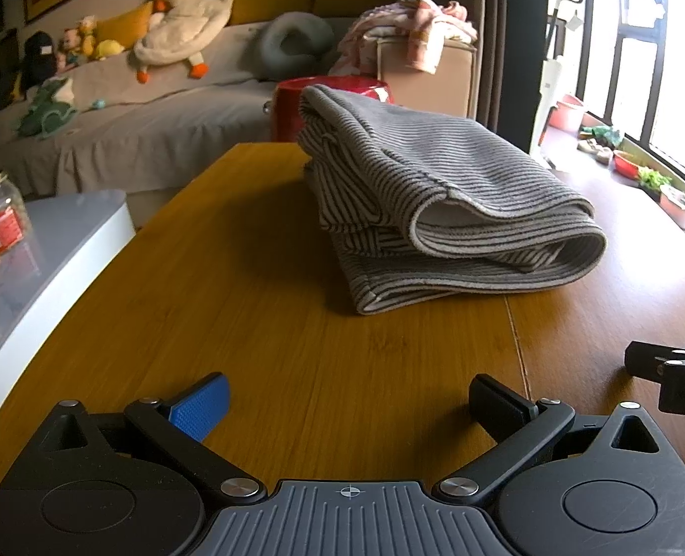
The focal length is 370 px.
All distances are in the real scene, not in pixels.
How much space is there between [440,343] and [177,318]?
0.139 m

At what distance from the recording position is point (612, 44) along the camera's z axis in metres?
2.208

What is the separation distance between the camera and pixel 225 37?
1279 millimetres

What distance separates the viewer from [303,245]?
9.59 inches

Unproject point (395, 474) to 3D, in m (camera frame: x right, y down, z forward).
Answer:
(0.020, 0.072, 0.123)

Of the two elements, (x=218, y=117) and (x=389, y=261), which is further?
(x=218, y=117)

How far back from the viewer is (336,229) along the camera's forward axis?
0.200 meters

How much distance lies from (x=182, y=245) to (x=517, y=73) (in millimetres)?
1374

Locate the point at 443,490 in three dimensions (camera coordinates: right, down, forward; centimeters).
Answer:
(1.9, 4.1, 6.2)

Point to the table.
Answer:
(258, 309)

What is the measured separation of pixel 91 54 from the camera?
1412 mm

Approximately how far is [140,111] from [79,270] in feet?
2.969

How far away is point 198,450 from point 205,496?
0.013 m

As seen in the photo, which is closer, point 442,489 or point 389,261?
point 442,489

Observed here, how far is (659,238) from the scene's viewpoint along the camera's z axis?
267 mm

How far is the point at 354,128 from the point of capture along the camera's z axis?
199 mm

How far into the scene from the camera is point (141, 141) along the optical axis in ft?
3.193

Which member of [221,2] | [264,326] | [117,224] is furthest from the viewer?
[221,2]
